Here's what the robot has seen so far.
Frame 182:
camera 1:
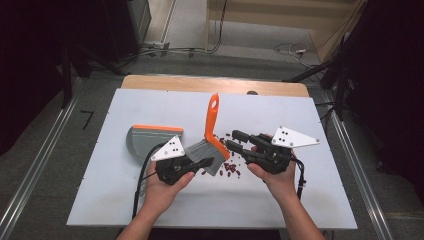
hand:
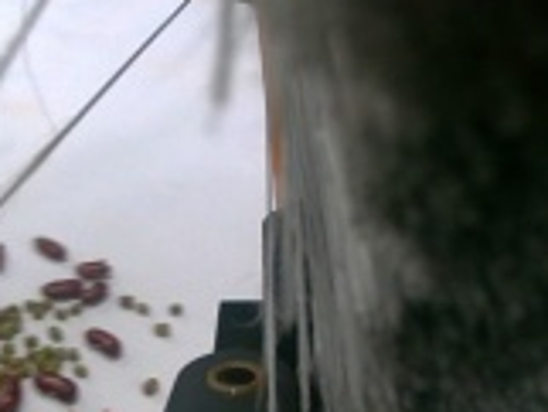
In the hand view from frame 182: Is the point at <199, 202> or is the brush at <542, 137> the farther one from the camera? The point at <199, 202>.
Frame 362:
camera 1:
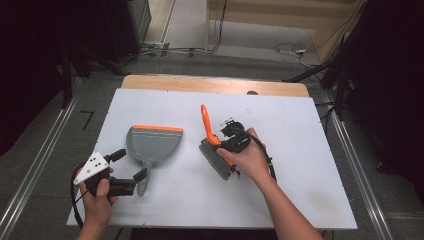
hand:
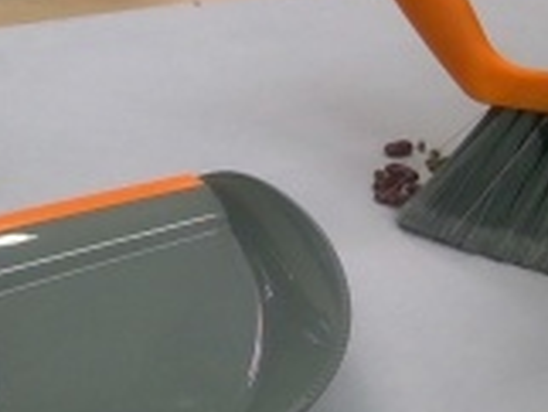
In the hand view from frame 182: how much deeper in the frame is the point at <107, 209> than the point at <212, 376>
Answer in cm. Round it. 26 cm.
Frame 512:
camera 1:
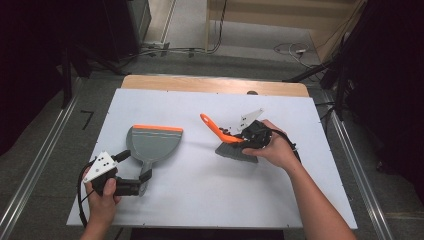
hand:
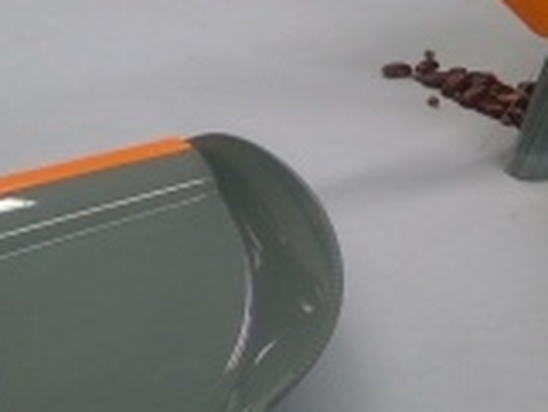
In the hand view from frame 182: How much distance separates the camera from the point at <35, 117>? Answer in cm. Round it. 38 cm.
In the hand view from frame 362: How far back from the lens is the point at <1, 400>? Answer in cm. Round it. 20 cm.
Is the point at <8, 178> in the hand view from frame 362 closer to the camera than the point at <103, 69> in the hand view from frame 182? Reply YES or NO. YES.
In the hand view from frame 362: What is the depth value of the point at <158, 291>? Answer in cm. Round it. 25 cm.
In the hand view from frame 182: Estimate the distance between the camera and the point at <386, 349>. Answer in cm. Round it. 6 cm.
